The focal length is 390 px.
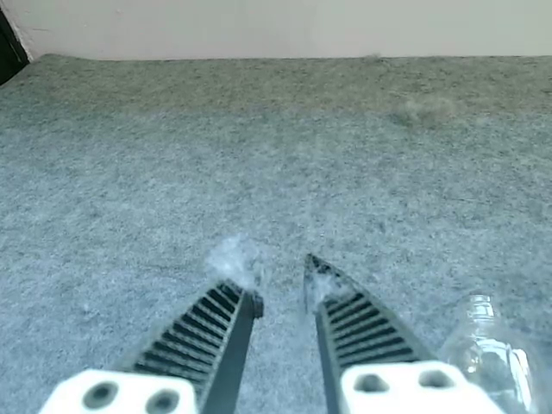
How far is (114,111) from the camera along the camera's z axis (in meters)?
0.407

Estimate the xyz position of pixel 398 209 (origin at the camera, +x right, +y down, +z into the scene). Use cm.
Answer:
(8.3, 0.2, 26.5)

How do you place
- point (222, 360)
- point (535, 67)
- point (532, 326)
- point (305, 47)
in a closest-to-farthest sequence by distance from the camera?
point (222, 360), point (532, 326), point (535, 67), point (305, 47)

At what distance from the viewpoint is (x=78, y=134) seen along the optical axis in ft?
1.260

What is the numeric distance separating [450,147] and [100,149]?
303 millimetres

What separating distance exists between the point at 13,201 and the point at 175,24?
262 mm

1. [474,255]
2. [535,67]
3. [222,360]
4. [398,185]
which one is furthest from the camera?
[535,67]

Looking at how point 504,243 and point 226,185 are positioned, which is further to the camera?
point 226,185

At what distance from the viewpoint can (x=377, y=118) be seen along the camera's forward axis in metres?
0.342

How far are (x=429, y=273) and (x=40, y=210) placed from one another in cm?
28.9

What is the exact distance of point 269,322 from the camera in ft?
0.714

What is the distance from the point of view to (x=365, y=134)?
0.329m

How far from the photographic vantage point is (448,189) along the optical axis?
0.273m

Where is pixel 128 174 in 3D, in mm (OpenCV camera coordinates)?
(-124, -26, 329)

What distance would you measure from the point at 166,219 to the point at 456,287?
197mm

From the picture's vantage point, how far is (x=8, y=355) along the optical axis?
0.731ft

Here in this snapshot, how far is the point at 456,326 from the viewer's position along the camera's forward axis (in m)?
0.202

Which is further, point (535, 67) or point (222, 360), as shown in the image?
point (535, 67)

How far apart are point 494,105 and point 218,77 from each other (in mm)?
275

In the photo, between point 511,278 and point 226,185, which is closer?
point 511,278

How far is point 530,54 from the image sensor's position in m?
0.387

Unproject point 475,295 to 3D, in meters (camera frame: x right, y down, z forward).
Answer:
(0.109, 0.049, 0.214)

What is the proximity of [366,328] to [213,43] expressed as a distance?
431 mm
